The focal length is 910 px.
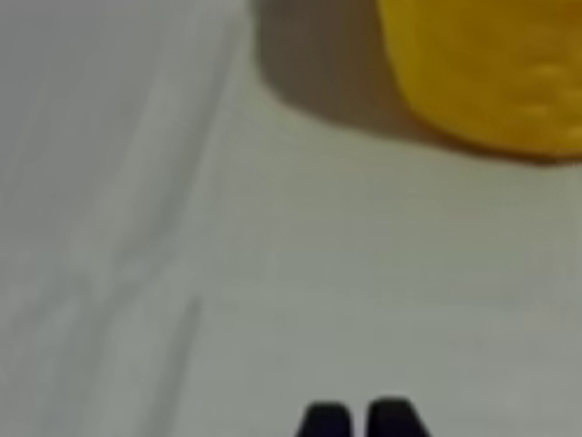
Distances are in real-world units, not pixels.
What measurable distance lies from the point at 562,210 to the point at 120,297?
19.9 cm

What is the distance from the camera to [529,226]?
15.38 inches

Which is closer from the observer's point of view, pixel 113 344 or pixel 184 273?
pixel 113 344

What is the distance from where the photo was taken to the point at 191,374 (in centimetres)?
32.9

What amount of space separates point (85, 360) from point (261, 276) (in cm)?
7.8

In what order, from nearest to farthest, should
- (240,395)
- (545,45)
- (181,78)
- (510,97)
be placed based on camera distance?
(240,395) → (545,45) → (510,97) → (181,78)

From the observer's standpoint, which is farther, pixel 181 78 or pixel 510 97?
pixel 181 78

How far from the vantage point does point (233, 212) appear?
0.382m

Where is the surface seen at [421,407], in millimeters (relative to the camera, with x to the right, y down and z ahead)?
(48, 70, 328)

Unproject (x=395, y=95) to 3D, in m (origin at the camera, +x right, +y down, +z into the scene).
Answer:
(0.051, -0.060, 0.440)

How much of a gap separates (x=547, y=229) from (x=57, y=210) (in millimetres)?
213

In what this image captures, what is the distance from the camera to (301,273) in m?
0.364

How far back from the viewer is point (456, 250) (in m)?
0.379

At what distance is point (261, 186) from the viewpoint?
0.393m

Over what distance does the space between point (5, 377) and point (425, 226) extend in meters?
0.184

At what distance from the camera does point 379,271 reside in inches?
14.50

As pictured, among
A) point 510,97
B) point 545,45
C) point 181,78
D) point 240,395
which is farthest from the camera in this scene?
point 181,78

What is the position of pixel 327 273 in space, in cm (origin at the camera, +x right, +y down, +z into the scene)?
(1.5, 2.2, 36.5)

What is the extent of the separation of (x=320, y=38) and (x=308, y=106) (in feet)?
0.178

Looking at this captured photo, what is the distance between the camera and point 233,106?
1.395ft

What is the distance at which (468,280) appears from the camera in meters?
0.368

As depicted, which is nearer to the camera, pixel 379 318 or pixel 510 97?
pixel 379 318
